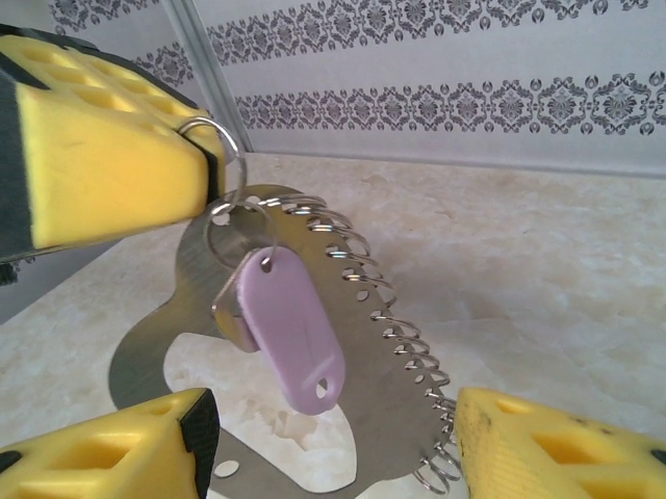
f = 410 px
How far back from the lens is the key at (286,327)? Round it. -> approximately 11 centimeters
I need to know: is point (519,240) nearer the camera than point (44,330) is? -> yes
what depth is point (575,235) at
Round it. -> approximately 42 centimeters
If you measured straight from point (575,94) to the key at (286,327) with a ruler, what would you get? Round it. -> approximately 52 centimeters
